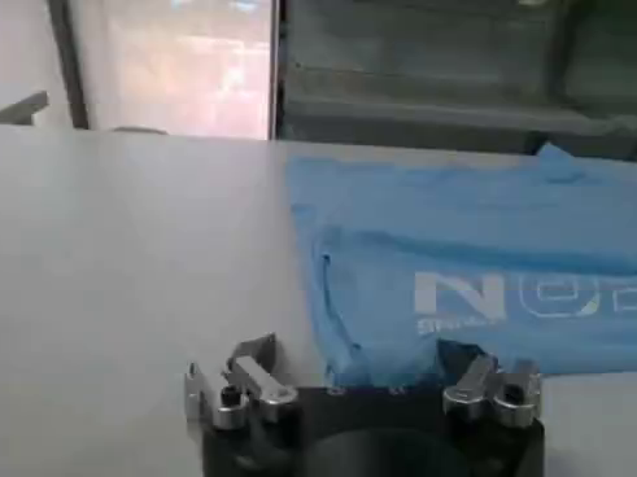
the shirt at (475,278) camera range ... 30.1cm.
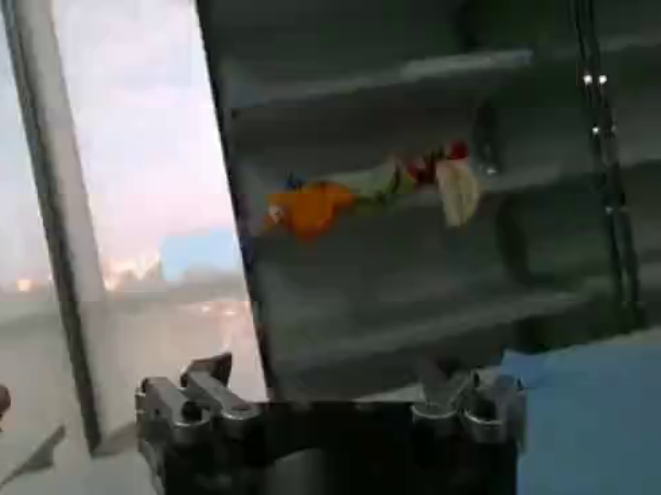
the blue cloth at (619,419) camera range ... 45.1cm.
